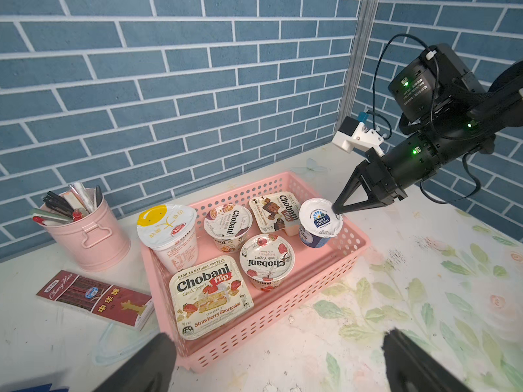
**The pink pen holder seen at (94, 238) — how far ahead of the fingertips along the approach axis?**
25.4 cm from the fingertips.

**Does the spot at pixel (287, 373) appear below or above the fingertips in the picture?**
The spot at pixel (287, 373) appears below the fingertips in the picture.

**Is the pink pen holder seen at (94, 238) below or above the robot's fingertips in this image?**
In the image, the pink pen holder seen at (94, 238) is above the robot's fingertips.

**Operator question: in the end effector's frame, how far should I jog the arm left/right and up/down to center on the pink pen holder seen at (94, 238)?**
The gripper should go 31.6 cm left and 12.3 cm down.

